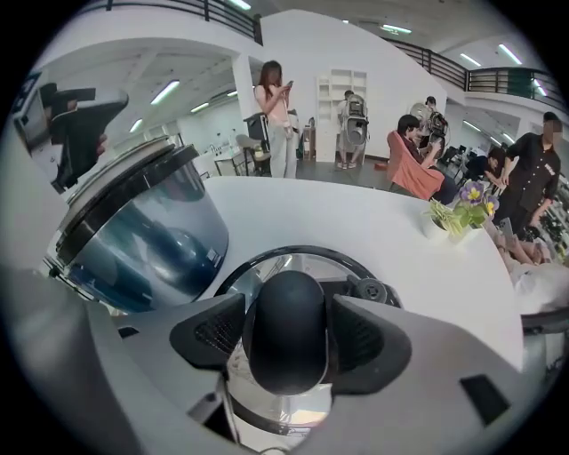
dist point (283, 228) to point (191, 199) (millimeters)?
178
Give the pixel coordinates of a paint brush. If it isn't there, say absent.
absent
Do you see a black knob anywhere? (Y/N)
Y
